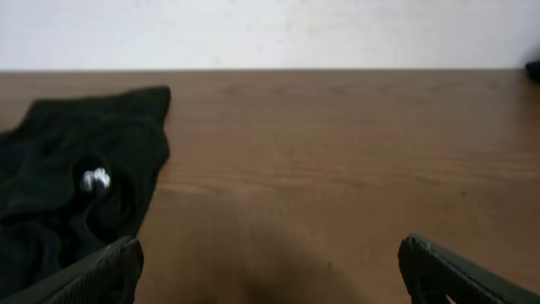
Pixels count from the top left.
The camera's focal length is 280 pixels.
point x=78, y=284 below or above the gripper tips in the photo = Below.
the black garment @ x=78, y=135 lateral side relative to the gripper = Left.
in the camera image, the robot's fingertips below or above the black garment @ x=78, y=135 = Below.
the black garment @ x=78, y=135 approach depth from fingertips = 9.2 inches.
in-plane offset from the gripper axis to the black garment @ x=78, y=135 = 9.3 inches to the left, 2.1 inches down.
